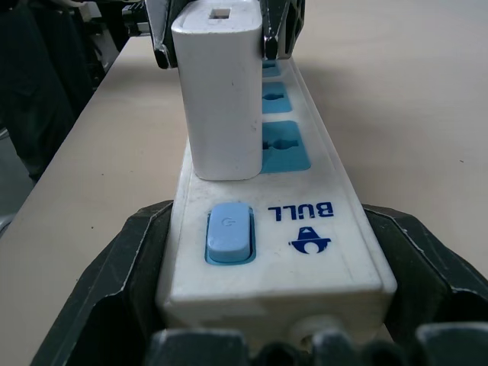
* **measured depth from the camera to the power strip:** 0.08 m
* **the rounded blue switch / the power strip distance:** 0.02 m
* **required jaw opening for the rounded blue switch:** 0.01 m
